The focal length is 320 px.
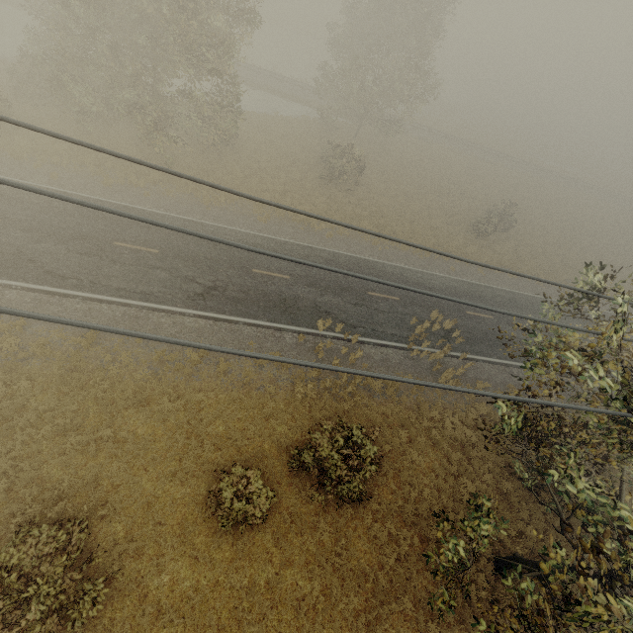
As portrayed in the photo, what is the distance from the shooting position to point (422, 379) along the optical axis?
1773 centimetres

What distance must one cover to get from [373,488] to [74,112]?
29.1 m

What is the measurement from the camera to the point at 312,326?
57.6 ft

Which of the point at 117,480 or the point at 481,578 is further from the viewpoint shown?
the point at 481,578

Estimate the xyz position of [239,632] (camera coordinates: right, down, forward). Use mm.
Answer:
(-2388, 9844, 9859)

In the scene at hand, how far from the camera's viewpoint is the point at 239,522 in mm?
11320

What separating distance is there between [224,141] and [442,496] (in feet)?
93.2

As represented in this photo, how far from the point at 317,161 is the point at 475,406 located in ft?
79.7

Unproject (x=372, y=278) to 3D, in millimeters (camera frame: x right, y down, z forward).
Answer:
(782, -533, 4430)

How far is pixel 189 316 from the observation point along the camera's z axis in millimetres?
15891

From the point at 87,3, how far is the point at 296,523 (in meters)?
27.7

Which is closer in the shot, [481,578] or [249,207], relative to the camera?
[481,578]

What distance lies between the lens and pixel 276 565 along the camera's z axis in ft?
36.4

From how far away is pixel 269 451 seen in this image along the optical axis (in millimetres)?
13328

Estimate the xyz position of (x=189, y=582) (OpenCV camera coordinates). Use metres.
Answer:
(-4.11, 8.58, 10.23)

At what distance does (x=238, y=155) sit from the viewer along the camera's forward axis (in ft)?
88.2

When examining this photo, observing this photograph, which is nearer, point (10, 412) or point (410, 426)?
point (10, 412)

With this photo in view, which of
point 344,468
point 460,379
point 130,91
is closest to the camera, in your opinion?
point 344,468

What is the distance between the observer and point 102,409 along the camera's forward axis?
12.1 metres

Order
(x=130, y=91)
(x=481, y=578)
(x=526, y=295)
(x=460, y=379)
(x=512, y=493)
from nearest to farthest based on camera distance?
(x=481, y=578) → (x=512, y=493) → (x=460, y=379) → (x=130, y=91) → (x=526, y=295)
